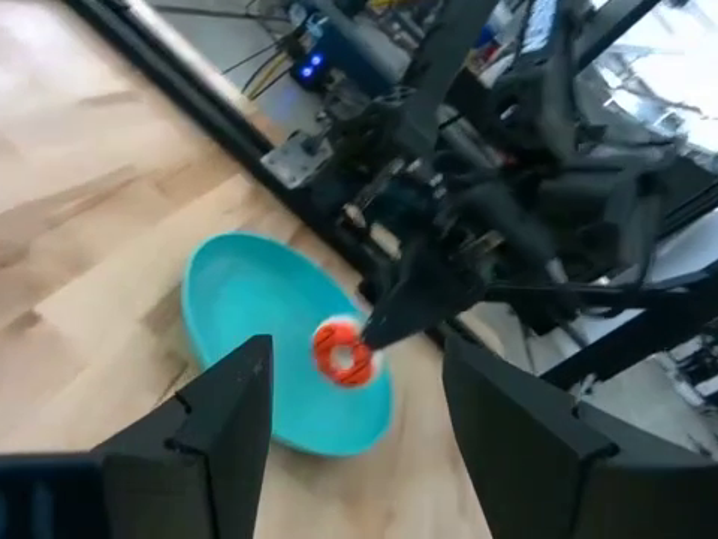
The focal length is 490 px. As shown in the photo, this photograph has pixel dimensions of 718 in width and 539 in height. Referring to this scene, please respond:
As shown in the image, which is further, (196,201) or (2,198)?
(196,201)

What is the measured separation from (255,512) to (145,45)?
0.595 m

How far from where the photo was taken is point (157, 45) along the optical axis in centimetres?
56.6

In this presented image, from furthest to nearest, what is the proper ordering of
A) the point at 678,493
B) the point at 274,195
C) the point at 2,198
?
the point at 274,195 > the point at 2,198 > the point at 678,493

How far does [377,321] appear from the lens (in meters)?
0.320

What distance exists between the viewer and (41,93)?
1.254 ft

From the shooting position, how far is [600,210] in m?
0.329

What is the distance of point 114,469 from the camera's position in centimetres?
3.4

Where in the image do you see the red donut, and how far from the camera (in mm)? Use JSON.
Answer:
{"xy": [344, 354], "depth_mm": 326}

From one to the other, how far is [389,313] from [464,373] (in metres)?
0.225

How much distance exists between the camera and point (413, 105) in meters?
0.455

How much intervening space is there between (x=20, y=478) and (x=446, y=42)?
510 millimetres

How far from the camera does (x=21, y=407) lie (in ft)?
0.724

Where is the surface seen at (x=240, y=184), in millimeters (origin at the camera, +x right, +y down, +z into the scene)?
(-131, -92, 523)

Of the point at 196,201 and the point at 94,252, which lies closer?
the point at 94,252

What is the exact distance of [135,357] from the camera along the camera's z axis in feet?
0.934

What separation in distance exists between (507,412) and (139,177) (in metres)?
0.401

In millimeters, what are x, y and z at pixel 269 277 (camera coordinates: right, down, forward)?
(-81, 7, 433)
